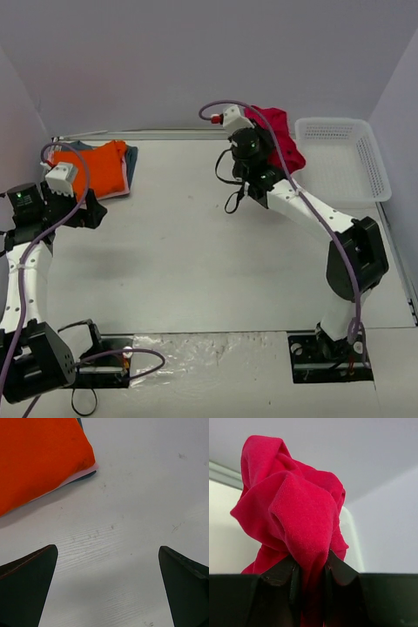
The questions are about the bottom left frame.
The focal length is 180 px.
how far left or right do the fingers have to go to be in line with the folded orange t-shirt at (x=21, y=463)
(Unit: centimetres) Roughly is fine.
14 cm to the left
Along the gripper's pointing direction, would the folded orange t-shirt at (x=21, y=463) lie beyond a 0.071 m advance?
yep
